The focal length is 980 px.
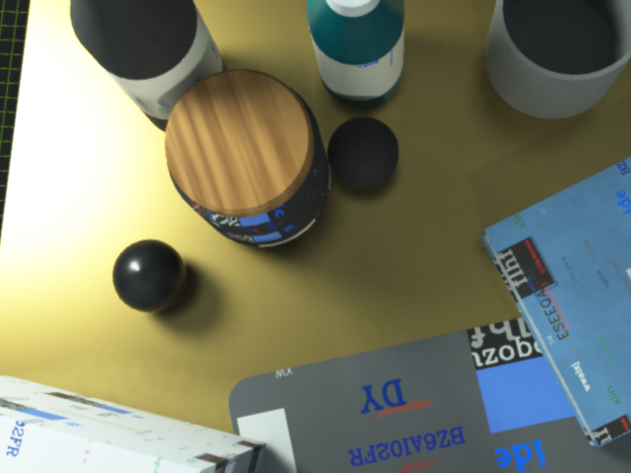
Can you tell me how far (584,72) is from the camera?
599 millimetres

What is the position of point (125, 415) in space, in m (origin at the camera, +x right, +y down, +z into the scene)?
(-0.104, 0.098, 0.534)

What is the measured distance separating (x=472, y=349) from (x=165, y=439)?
0.670 ft

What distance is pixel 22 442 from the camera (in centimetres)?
39.2

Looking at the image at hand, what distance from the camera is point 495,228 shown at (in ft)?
1.856

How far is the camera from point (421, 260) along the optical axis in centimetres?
59.3

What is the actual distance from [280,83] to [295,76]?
4.27 inches

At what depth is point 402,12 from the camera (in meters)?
0.518

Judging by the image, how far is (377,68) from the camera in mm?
543

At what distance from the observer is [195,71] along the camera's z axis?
0.528m

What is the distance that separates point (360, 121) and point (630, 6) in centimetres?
16.6

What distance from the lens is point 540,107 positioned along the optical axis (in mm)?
582

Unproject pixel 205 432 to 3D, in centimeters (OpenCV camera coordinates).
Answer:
(-6.2, 11.1, 55.3)

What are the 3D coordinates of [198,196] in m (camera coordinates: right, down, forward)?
(-0.060, -0.021, 0.504)

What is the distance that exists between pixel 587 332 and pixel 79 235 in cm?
31.2

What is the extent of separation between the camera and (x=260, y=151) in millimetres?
505

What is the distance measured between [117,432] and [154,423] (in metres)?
0.086
